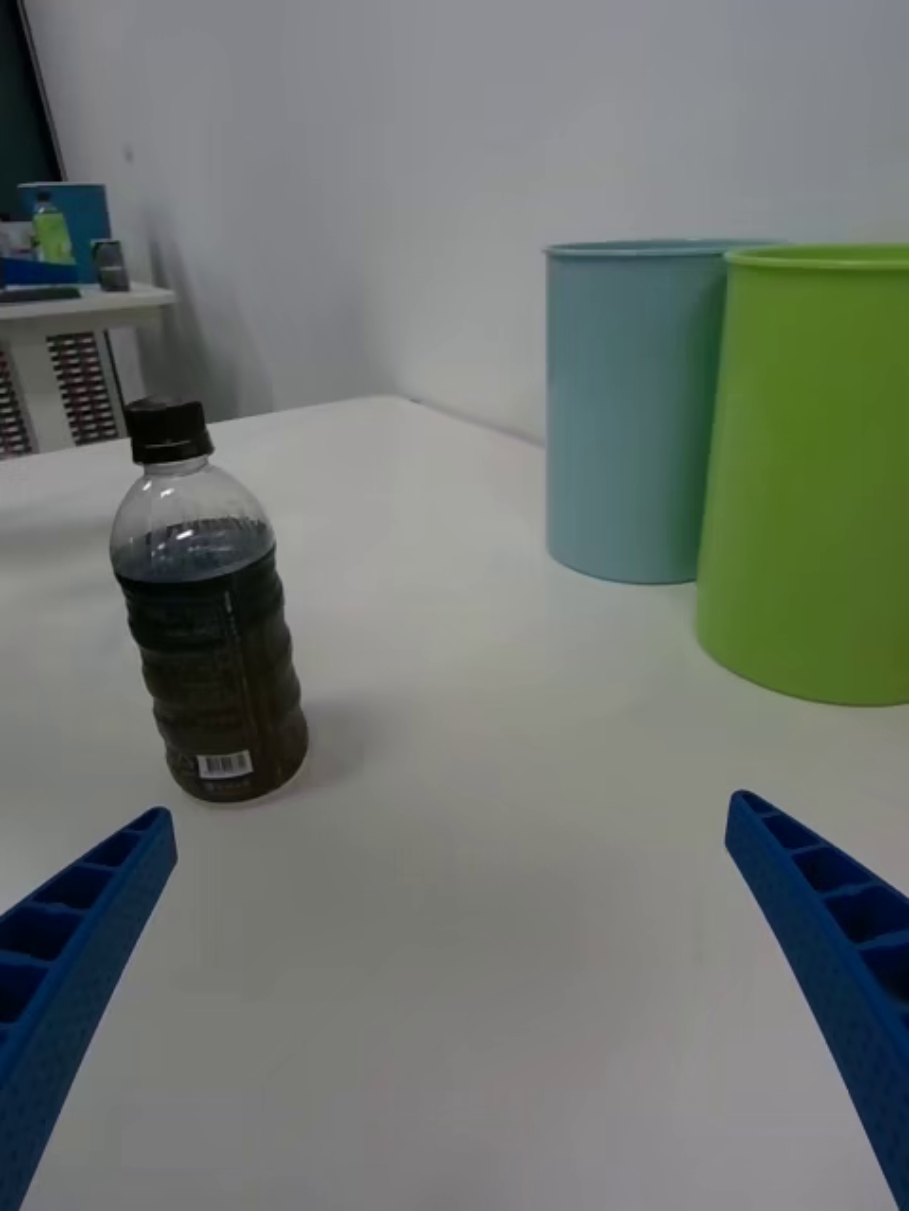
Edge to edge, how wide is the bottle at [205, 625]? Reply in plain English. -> Around 2.5 inches across.
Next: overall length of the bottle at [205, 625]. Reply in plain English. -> I'd say 7.3 inches.
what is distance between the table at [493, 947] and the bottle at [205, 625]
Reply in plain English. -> It's about 6.6 inches.
